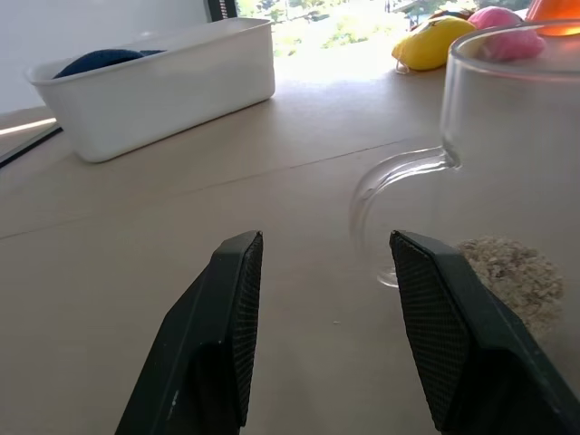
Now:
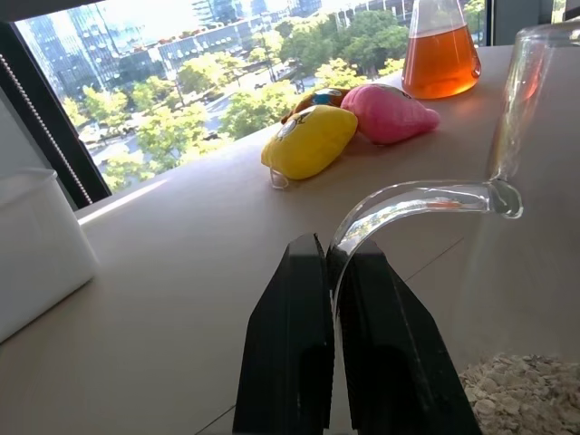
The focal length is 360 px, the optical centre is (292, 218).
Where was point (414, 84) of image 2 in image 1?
[535, 19]
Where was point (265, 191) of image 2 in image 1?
[389, 73]
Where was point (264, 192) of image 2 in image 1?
[387, 74]
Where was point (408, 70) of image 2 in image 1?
[533, 8]
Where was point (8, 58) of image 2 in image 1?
out of view
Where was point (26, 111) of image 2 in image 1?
out of view
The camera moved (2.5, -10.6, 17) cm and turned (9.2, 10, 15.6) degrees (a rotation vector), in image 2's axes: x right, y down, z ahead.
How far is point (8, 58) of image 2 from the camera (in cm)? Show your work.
Match in image 1: out of view, so can't triangulate
Depth ≈ 53.3 cm
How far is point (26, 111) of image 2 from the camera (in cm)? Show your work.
Match in image 1: out of view, so can't triangulate
Depth ≈ 55.7 cm
